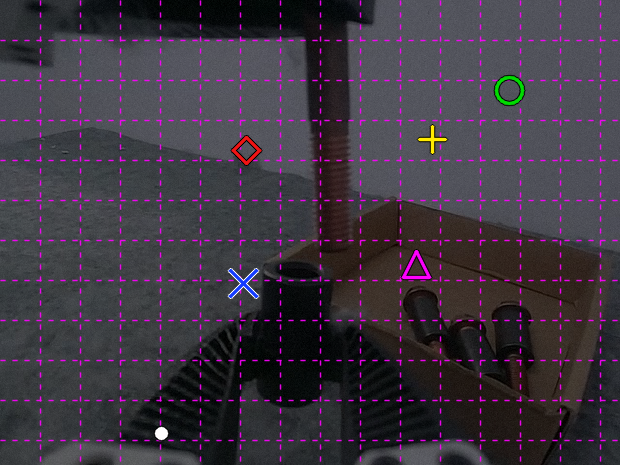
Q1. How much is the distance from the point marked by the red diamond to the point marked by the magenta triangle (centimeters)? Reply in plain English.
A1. Straight-line distance, the point marked by the red diamond to the point marked by the magenta triangle: 28.5 cm.

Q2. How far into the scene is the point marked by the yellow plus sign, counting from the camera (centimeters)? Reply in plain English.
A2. The range from the camera to the point marked by the yellow plus sign is 41.7 cm.

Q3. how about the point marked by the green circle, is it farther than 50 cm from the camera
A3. No

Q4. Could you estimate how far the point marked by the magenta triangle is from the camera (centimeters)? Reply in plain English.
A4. Looking through the camera, the point marked by the magenta triangle is about 32.5 cm away.

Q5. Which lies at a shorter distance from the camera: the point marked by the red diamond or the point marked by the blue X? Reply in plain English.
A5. Between the point marked by the red diamond and the point marked by the blue X, the one that comes first in depth is the point marked by the blue X.

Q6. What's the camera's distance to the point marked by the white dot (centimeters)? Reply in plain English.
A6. The point marked by the white dot has a depth from the camera of 7.9 cm.

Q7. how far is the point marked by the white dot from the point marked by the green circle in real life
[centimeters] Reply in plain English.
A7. The point marked by the green circle and the point marked by the white dot sit about 38.3 cm from each other.

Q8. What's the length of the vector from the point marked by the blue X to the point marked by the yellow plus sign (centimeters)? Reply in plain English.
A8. Measured in 3D, the distance from the point marked by the blue X to the point marked by the yellow plus sign is 23.7 cm.

